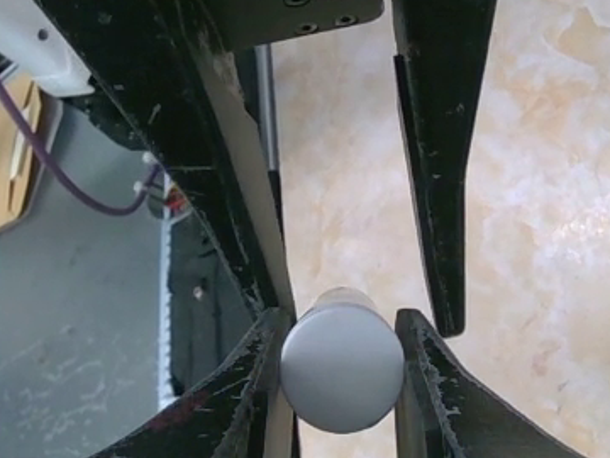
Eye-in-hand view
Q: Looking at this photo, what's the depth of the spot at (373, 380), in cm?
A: Its depth is about 11.2 centimeters.
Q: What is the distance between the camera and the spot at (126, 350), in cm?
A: Somewhere near 61.5 centimeters.
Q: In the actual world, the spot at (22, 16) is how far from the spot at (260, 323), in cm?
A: Around 37.3 centimeters, point to point.
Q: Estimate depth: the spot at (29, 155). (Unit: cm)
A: 83.9 centimeters, roughly.
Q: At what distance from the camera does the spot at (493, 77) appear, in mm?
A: The camera is 455 millimeters from the spot at (493, 77).
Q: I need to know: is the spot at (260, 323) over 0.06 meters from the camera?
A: Yep
